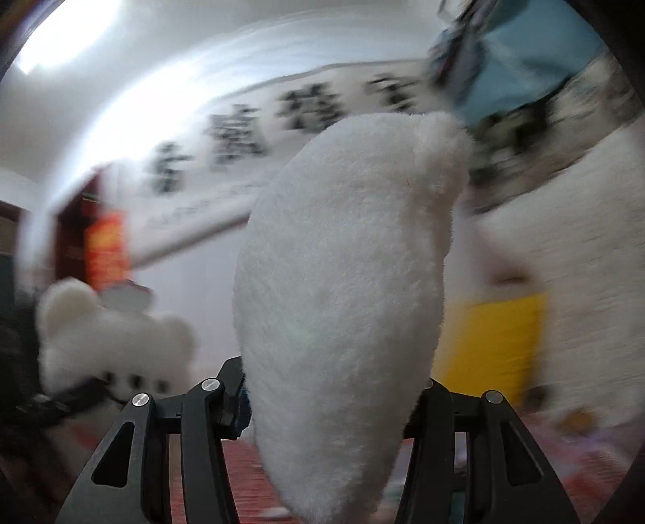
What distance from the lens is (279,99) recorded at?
3.164ft

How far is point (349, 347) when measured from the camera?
0.05 m

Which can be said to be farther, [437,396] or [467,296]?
[467,296]

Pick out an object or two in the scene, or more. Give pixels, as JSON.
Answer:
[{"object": "red patterned floor", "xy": [238, 476]}]

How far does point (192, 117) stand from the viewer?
929mm

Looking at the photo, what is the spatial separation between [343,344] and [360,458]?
0.03 metres

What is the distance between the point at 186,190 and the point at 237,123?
37.9 cm

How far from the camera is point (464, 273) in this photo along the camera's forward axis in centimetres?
84.5

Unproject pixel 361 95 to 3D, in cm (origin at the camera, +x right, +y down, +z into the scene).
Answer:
(21.8, -87.2, 99.5)

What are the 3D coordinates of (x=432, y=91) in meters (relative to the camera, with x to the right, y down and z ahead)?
(0.640, -1.005, 1.004)

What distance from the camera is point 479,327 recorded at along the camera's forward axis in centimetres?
63.2

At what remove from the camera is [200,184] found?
34.24 inches

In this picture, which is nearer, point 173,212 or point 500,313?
point 500,313

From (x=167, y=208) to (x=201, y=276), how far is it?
33.8 centimetres

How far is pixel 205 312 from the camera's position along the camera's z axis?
2.684 ft

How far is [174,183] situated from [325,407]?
1.10 meters

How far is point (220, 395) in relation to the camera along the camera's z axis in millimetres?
73

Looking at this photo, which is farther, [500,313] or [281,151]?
[281,151]
